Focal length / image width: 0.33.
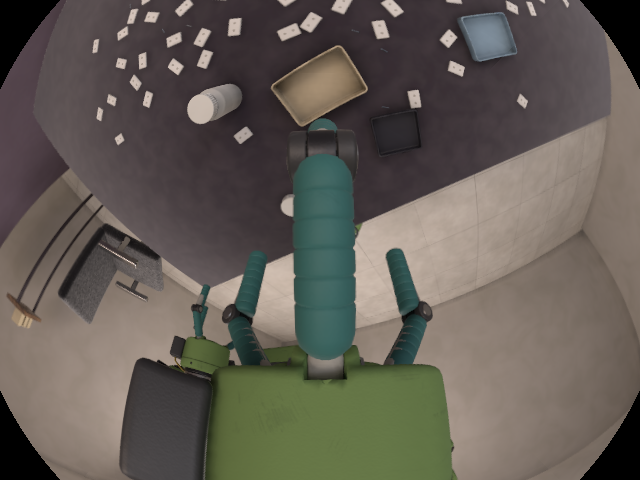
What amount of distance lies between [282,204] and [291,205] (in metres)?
0.020

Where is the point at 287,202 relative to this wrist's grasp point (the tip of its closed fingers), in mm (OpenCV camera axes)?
(-74, -71, 319)

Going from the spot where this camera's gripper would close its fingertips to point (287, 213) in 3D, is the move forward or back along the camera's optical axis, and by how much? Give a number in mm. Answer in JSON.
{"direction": "forward", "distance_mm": 341}

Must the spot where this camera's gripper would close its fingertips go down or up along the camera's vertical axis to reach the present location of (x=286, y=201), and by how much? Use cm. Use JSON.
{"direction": "up", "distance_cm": 7.3}

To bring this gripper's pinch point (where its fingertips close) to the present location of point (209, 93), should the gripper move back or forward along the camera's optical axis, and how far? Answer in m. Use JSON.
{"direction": "forward", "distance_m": 0.085}

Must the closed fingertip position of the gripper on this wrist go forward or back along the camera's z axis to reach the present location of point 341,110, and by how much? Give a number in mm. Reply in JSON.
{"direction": "forward", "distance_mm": 191}

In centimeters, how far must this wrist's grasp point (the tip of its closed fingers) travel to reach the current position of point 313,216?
9.1

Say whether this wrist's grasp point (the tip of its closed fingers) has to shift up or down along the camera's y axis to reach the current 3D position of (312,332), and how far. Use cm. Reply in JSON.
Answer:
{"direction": "down", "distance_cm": 2.9}

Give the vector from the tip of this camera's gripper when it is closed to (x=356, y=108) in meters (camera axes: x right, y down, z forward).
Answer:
(0.060, -0.219, 0.187)

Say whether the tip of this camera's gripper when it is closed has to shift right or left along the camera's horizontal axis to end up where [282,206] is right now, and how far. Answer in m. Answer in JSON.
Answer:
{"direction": "left", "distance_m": 0.086}

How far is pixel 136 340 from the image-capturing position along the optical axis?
1.413 m

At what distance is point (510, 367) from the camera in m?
1.360

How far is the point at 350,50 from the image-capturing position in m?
0.244

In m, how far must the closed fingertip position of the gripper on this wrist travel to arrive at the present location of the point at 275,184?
0.336

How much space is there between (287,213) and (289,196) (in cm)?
4.3

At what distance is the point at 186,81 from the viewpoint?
0.261m

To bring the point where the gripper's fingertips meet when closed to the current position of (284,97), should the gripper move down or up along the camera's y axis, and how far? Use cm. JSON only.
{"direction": "up", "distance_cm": 23.2}

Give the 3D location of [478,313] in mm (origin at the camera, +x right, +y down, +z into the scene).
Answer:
(1943, 901, 2000)

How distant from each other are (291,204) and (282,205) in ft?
0.067

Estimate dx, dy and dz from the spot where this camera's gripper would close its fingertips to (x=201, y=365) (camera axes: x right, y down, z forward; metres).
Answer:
(-0.185, 0.203, 0.120)
